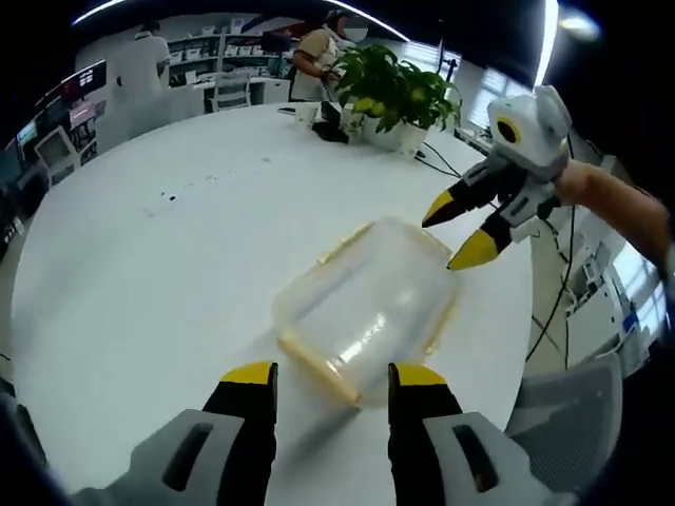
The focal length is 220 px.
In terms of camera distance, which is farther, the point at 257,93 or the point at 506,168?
the point at 257,93

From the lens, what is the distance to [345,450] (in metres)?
0.137

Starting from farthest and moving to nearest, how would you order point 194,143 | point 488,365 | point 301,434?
point 194,143 > point 488,365 > point 301,434

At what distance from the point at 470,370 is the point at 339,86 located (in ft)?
2.449

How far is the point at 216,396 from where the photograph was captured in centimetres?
6.4

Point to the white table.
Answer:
(137, 274)

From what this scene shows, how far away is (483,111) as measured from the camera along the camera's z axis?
3183 mm

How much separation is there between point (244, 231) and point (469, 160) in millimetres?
1101

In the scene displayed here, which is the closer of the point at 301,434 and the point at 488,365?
the point at 301,434

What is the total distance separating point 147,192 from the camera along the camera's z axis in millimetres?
287

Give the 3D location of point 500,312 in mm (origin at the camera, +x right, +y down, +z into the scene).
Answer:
(265, 82, 274)

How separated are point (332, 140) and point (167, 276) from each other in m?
0.530

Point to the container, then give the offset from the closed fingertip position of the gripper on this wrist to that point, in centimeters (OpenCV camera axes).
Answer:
(364,306), offset (3.6, -0.1, 11.4)

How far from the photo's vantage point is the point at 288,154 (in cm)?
44.8

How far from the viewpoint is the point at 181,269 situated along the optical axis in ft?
0.706

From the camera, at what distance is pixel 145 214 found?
0.254 metres

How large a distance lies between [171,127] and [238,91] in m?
2.497

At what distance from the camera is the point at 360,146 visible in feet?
1.884

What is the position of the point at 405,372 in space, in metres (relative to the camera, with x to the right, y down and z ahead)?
(0.034, 0.053, 0.093)
